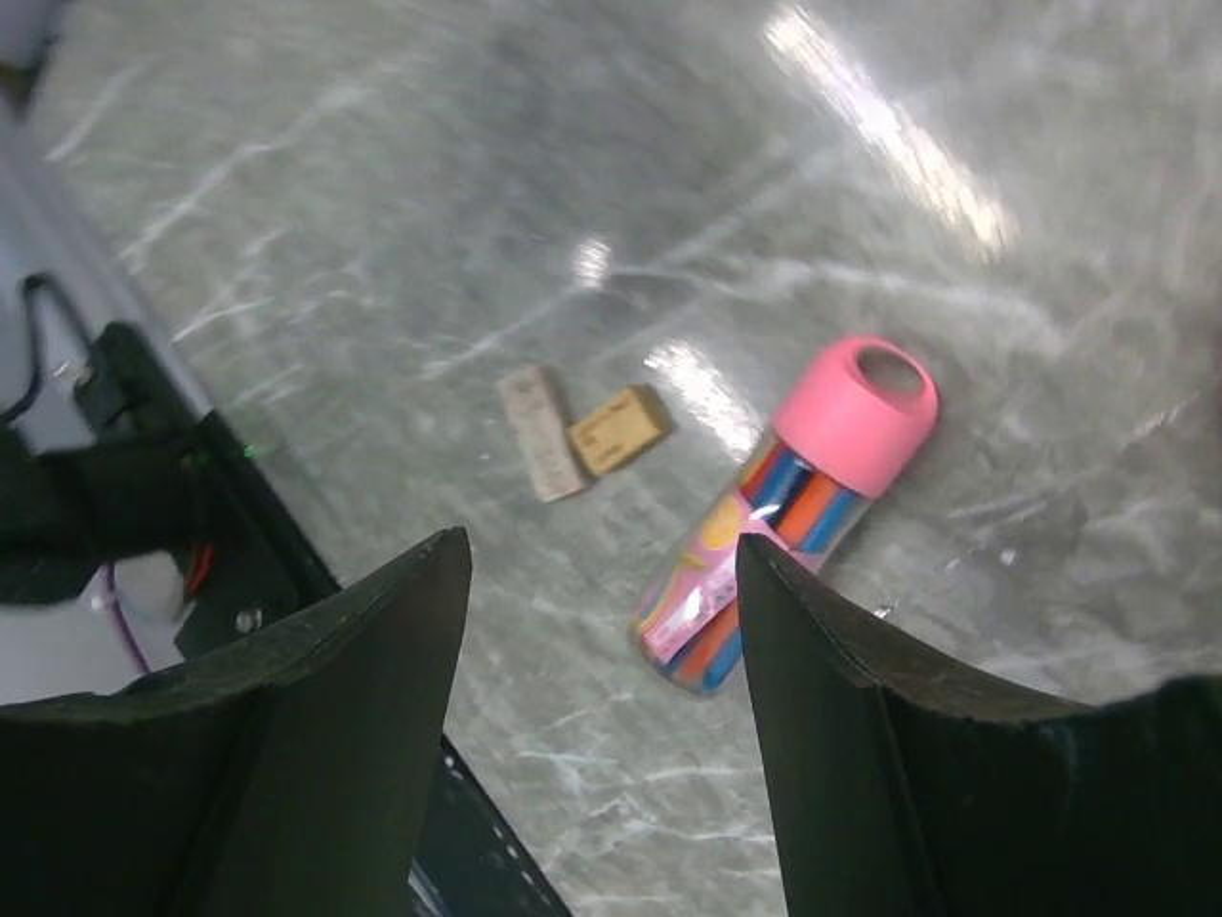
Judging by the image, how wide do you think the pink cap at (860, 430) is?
That'd be about 0.041 metres.
